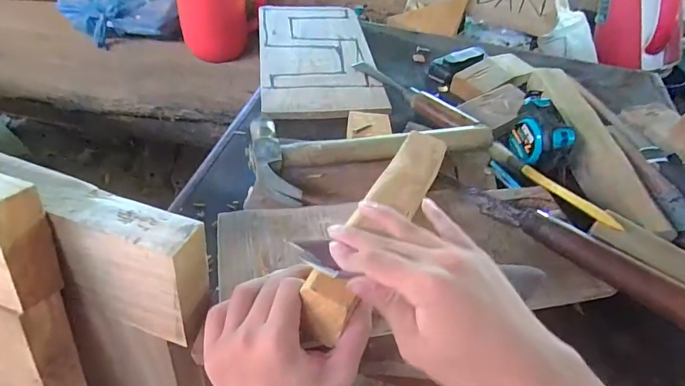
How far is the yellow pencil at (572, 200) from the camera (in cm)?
43.4
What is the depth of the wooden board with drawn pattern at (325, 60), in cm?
66.4
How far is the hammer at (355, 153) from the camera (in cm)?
46.4
